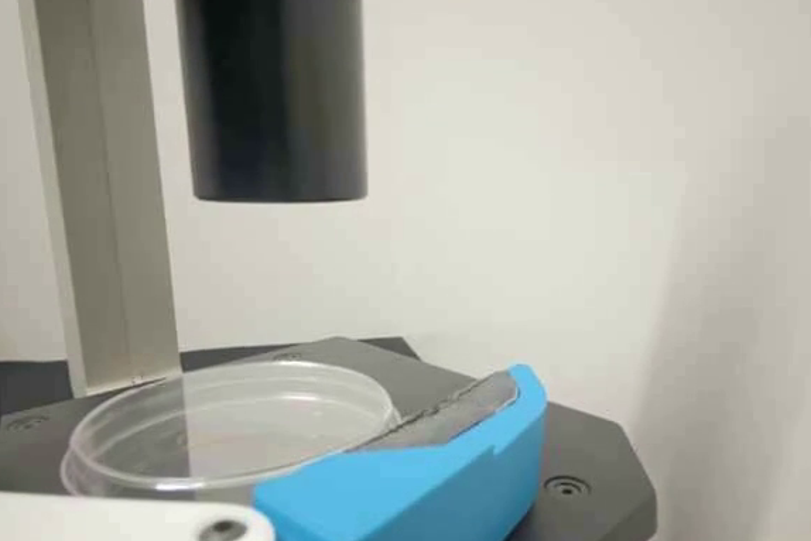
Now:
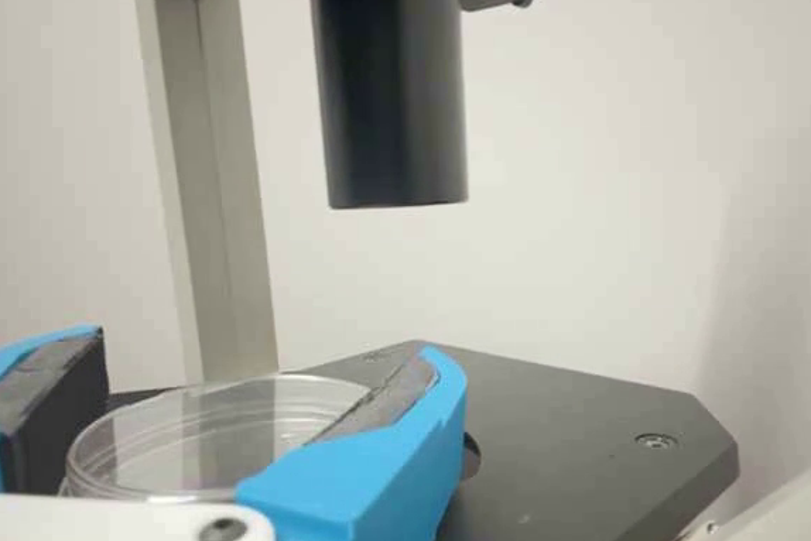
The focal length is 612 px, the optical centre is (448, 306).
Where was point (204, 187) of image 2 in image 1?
[82, 166]
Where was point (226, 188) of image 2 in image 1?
[110, 168]
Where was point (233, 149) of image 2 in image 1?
[119, 123]
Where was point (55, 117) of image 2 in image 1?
out of view
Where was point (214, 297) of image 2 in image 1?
[96, 292]
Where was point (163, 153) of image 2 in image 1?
[34, 125]
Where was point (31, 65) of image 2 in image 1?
out of view
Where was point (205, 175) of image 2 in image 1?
[83, 153]
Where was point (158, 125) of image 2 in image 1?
[29, 92]
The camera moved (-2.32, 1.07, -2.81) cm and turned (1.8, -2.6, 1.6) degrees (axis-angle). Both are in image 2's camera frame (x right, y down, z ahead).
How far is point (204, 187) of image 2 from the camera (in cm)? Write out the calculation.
In image 1: (82, 166)
Lens distortion: small
With the camera's turn undone = (82, 166) rotated by (-1.8, 2.6, -1.6) degrees = (118, 199)
Disparity in x = 118 − 204 = -86 px
Pixels from centre = 118 − 448 = -330 px
Depth = (focal length × move right − pixels from centre × move ahead) / disparity = (612 × (-2.32) − (-330) × (-2.81)) / (-86) = (-1419.84 − 927.3) / (-86) = -2347.14 / (-86) = 27.3 cm
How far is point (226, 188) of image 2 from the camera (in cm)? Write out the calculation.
In image 1: (110, 168)
Lens distortion: small
With the camera's turn undone = (110, 168) rotated by (-1.8, 2.6, -1.6) degrees = (144, 200)
Disparity in x = 144 − 226 = -82 px
Pixels from centre = 144 − 448 = -304 px
Depth = (focal length × move right − pixels from centre × move ahead) / disparity = (612 × (-2.32) − (-304) × (-2.81)) / (-82) = (-1419.84 − 854.24) / (-82) = -2274.08 / (-82) = 27.7 cm
